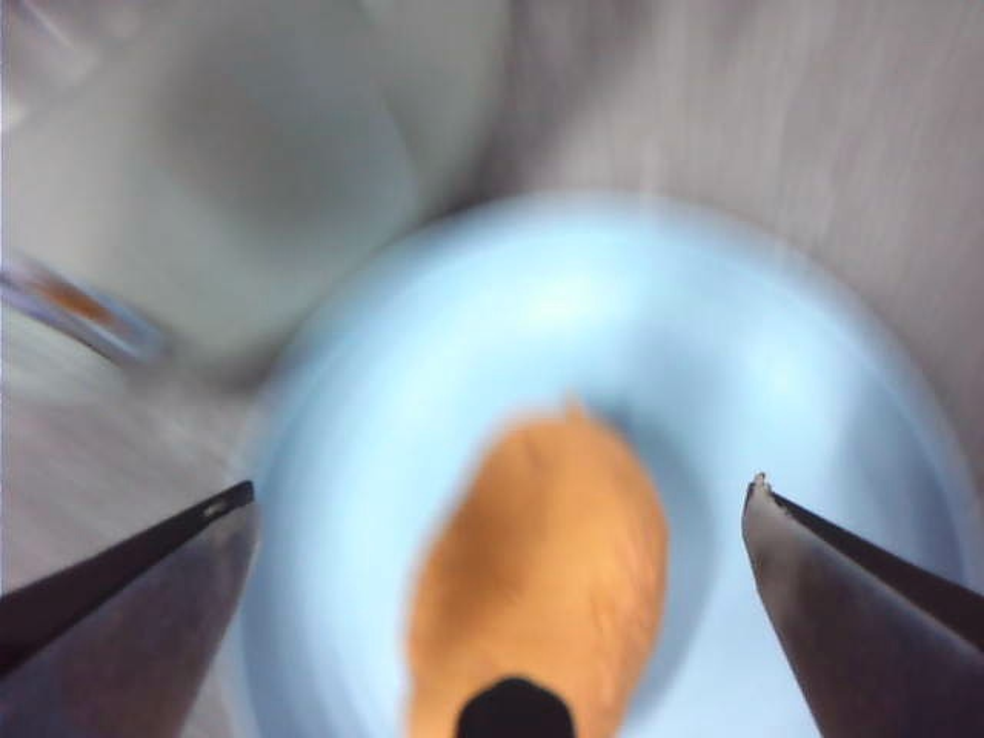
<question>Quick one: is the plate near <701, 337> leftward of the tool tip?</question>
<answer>no</answer>
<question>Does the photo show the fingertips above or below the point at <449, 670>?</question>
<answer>above</answer>
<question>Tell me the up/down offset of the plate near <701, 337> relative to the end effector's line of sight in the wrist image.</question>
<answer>up by 0.4 cm</answer>
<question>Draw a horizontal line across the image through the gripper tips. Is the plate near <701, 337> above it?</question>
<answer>yes</answer>
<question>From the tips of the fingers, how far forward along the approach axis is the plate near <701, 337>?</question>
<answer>8.6 cm</answer>
